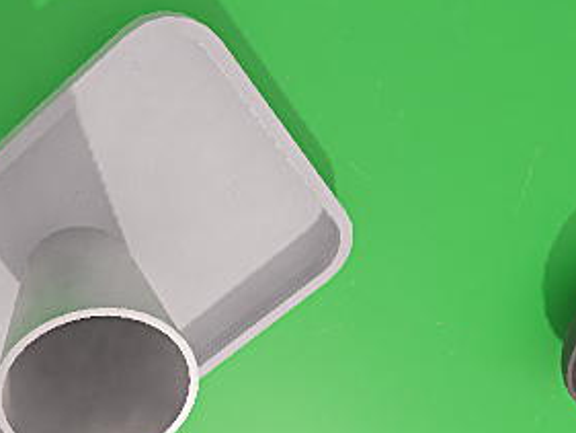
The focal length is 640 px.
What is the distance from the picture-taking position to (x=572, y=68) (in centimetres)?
33.3

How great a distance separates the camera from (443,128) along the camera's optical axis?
1.055ft

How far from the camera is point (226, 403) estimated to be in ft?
1.15

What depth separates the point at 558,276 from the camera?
394 mm

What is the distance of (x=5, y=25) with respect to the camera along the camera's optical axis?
0.755 feet

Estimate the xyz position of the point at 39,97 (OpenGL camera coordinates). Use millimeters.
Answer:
(-99, 48, -245)

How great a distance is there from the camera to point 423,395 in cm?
40.2

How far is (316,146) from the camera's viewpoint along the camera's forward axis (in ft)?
0.99

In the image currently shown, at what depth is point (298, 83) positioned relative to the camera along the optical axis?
0.28 m

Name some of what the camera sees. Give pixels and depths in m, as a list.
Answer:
- cup (91, 356): 0.269 m
- tray (126, 173): 0.269 m
